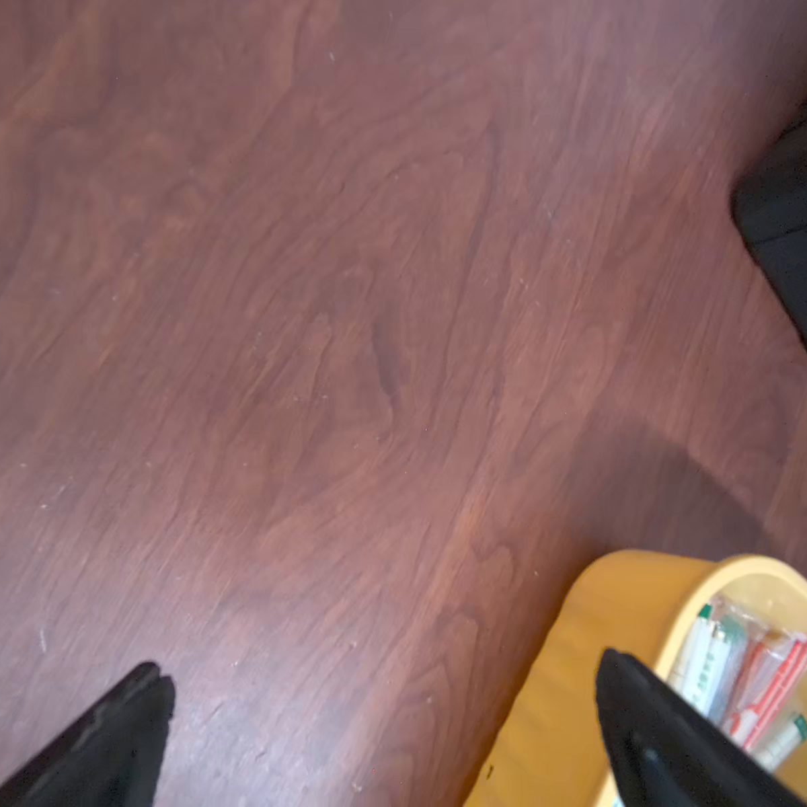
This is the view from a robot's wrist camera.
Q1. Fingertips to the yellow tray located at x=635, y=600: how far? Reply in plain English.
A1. From the end effector fingertips to the yellow tray located at x=635, y=600 it is 131 millimeters.

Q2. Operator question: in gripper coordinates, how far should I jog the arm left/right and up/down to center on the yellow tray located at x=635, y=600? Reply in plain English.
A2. The in-plane displacement from the gripper axis to the yellow tray located at x=635, y=600 amounts to 97 millimeters to the right and 58 millimeters down.

